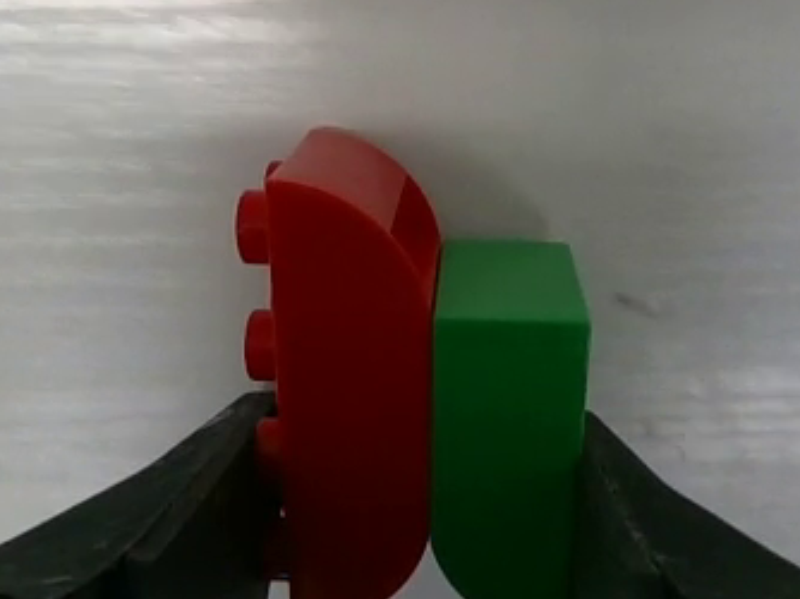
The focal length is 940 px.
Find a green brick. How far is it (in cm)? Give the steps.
Position in the image: (511, 310)
Edges: (435, 435), (581, 438)
Size in the image = √((581 − 435)² + (438 − 435)²) = 146 px
True size ≈ 1.9 cm
Depth = focal length × true size ÷ size in the image = 940 × 1.9 ÷ 146 = 12.2 cm
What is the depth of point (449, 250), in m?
0.138
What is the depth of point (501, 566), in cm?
12.7
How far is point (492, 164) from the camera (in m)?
0.142
